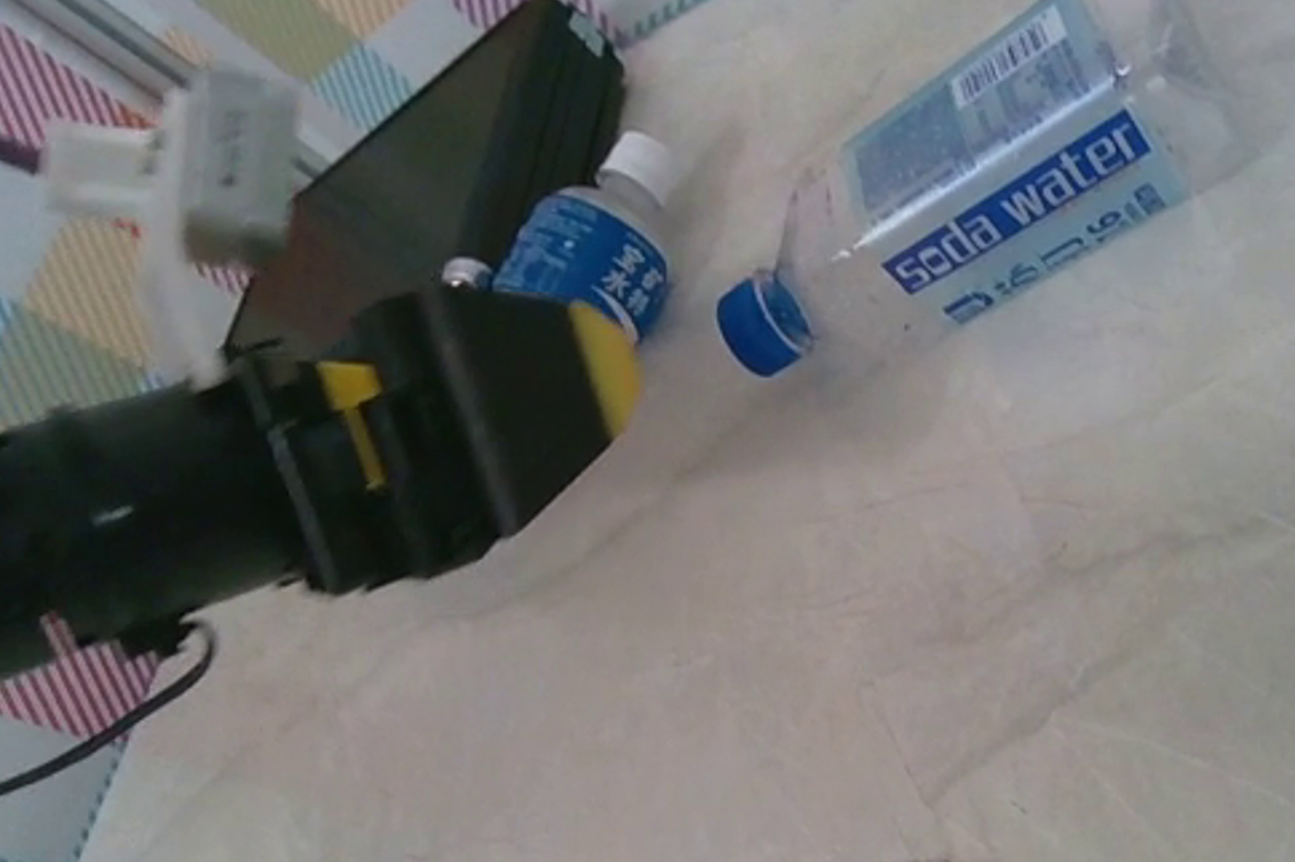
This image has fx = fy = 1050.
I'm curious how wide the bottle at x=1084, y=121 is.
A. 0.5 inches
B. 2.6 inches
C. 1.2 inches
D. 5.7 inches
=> B
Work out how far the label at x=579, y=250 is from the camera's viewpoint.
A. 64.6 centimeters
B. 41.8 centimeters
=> B
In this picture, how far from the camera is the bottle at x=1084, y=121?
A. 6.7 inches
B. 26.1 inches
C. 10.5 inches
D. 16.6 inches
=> C
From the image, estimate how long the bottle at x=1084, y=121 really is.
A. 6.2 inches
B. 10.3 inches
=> A
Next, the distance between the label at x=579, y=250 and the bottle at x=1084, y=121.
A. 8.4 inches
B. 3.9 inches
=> A
